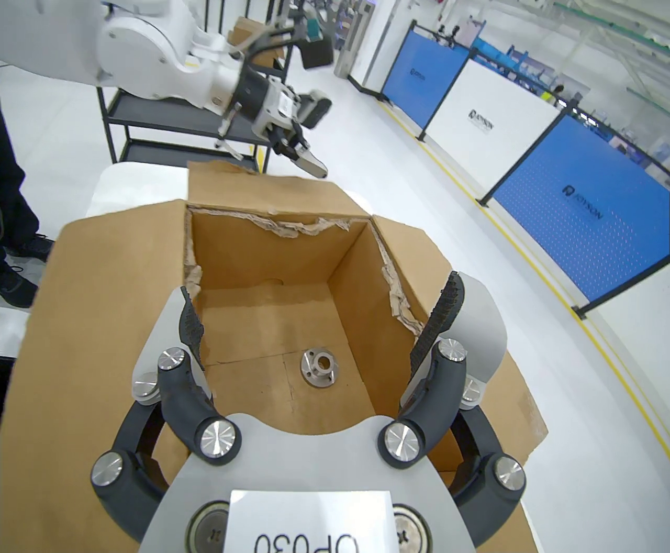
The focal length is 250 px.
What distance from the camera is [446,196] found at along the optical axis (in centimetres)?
253.5

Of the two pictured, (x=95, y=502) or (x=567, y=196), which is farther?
(x=567, y=196)

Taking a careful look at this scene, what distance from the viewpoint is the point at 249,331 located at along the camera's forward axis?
35.7cm

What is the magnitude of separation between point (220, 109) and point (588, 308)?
3.083m

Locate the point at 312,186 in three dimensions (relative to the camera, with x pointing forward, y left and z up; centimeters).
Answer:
(35.6, 1.3, 11.9)

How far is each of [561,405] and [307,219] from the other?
194.8cm

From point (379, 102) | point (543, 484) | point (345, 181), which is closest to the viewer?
point (543, 484)

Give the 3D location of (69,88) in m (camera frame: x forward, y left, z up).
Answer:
(1.646, 1.817, 1.330)

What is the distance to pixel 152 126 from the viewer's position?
1089 mm

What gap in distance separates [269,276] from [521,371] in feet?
5.592

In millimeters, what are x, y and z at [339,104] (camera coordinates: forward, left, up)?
(3191, -238, 2158)

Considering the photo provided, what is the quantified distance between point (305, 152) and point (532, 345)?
1.973m

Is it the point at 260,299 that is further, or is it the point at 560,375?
the point at 560,375

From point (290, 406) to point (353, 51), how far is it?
5.296 meters

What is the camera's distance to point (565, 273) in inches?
85.85

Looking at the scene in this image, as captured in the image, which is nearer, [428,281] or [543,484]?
[428,281]

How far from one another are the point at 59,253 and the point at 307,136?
2.477 metres

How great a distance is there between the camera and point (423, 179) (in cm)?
259.0

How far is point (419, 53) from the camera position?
3.490 m

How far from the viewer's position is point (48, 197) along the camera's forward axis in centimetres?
113.6

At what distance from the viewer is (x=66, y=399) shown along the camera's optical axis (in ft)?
0.484

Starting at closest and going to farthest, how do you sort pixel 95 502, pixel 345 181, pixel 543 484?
1. pixel 95 502
2. pixel 543 484
3. pixel 345 181

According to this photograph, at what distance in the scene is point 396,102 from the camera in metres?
3.997
